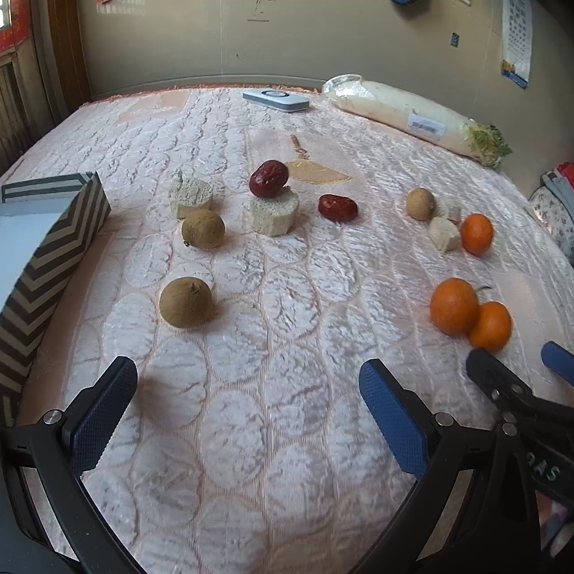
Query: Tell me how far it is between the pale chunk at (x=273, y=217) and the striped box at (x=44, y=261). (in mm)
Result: The vector from the pale chunk at (x=273, y=217) to the striped box at (x=44, y=261) has a length of 133 mm.
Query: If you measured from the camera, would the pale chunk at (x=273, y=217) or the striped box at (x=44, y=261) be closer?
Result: The pale chunk at (x=273, y=217) and the striped box at (x=44, y=261) differ in depth, and the closer of them is the striped box.
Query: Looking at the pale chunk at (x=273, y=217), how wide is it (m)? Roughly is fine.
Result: The breadth of the pale chunk at (x=273, y=217) is about 0.03 m.
